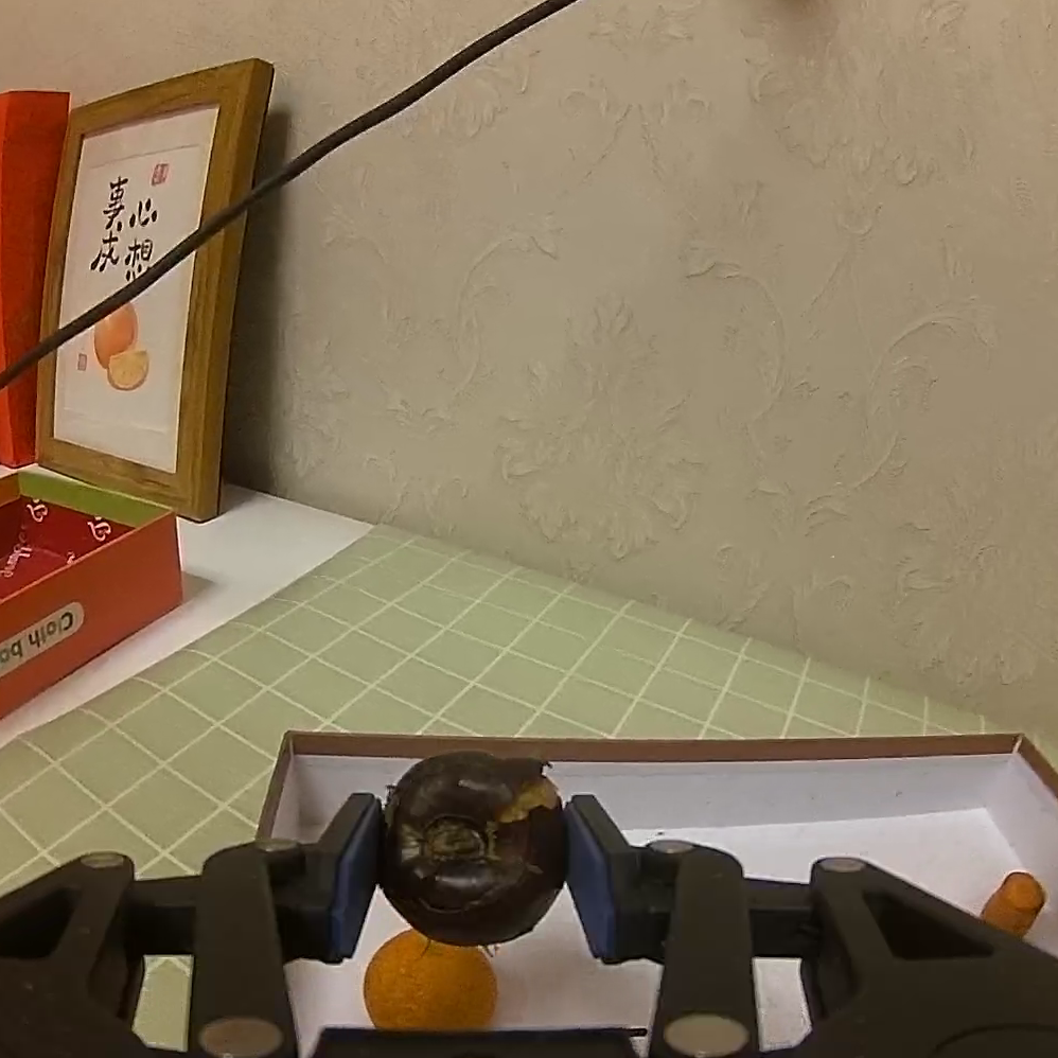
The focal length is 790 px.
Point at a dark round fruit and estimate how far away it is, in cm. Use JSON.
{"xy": [472, 861], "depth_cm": 13.0}
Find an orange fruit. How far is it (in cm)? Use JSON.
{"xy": [429, 988], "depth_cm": 20.4}
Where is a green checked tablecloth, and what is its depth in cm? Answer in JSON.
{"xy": [496, 649], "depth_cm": 41.9}
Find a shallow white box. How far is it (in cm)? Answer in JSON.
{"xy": [708, 771], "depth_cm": 29.4}
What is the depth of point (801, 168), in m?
0.35
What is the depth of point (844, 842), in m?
0.30
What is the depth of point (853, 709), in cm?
38.5
